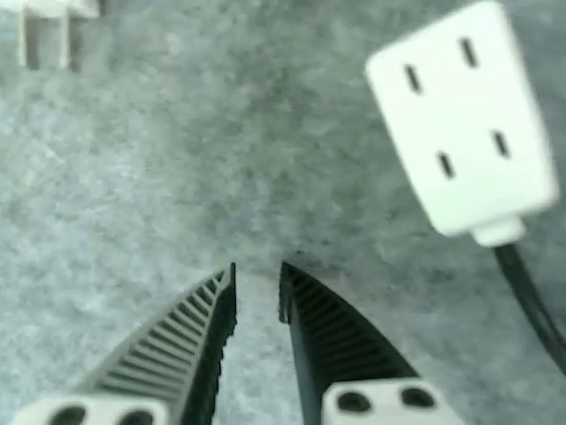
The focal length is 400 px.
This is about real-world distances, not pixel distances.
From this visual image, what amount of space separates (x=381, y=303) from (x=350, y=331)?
32 millimetres

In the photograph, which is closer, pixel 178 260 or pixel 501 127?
pixel 501 127

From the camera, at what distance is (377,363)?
0.286 ft

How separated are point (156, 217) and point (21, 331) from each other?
0.222 feet

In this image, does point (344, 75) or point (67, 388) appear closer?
point (344, 75)

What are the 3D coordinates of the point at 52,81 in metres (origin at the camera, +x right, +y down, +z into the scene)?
(-0.068, -0.039, 0.120)

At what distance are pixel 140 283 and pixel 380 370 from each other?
0.274ft

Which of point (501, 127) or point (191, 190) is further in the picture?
point (191, 190)

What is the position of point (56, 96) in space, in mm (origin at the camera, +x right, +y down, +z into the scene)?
(-68, -35, 121)

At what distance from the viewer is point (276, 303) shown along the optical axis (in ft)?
0.427

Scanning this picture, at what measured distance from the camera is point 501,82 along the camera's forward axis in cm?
7.9

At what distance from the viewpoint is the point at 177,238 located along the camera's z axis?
0.420 ft

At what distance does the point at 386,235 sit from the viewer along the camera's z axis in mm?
121

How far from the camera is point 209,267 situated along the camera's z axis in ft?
0.424

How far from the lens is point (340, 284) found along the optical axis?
12.6 centimetres

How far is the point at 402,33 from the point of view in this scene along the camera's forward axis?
4.26 inches

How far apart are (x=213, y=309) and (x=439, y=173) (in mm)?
63
